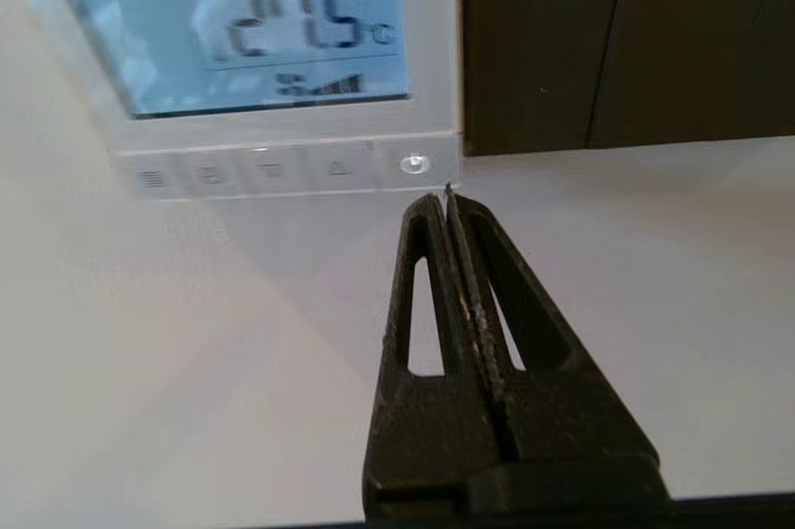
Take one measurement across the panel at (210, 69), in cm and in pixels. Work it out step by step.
Physical size ≈ 8.1 cm
Edges: (68, 69), (457, 69)
Apparent size = 457 - 68 = 389 px
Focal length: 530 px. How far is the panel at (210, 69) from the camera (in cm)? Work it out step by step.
Depth = focal length * physical size / apparent size = 530 * 8.1 / 389 = 11.0 cm
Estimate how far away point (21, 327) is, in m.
0.207
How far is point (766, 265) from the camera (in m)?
0.160
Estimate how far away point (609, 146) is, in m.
0.122
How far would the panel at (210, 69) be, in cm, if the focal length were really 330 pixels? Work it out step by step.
Depth = focal length * physical size / apparent size = 330 * 8.1 / 389 = 6.9 cm
